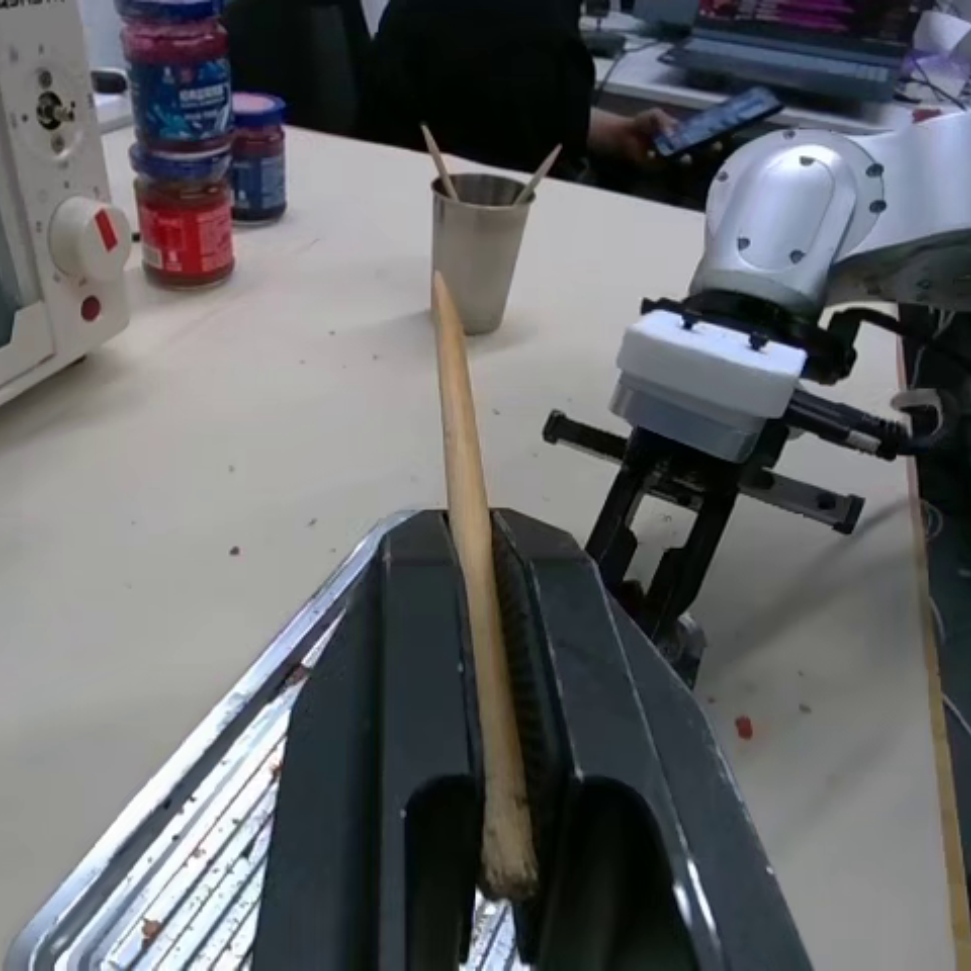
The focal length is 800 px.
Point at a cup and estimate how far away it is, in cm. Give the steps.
Location: (480, 227)
Opposite edges: (482, 174), (482, 332)
Size in the image = 332 − 174 = 158 px
Physical size ≈ 9.8 cm
Distance from the camera = focal length × physical size ÷ size in the image = 800 × 9.8 ÷ 158 = 49.6 cm
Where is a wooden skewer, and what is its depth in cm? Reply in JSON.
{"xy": [506, 828], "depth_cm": 6.6}
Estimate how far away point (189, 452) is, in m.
0.40
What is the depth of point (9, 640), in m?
0.30
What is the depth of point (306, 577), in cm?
33.7
